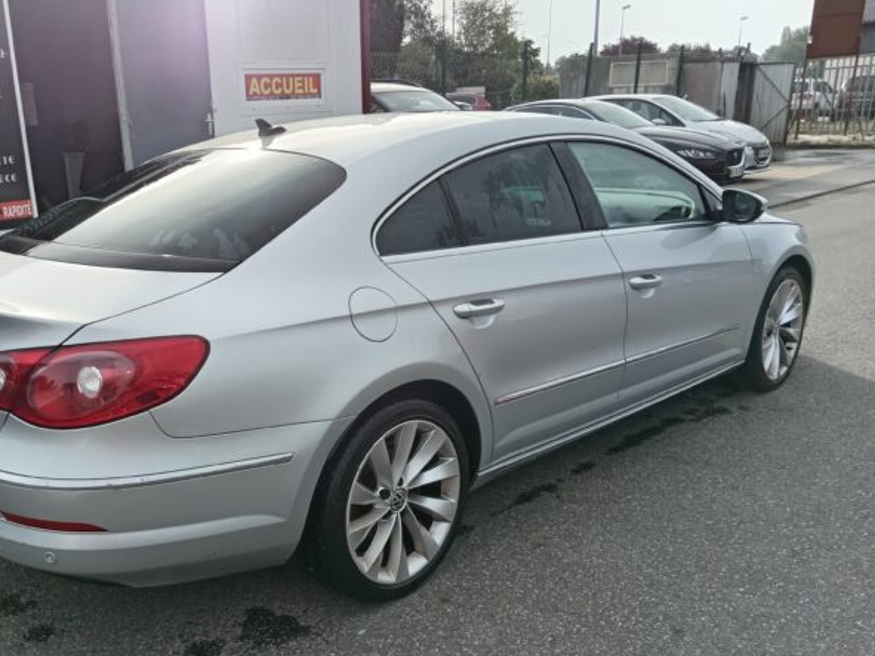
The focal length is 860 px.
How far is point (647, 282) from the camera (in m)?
3.07
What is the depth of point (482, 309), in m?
2.51
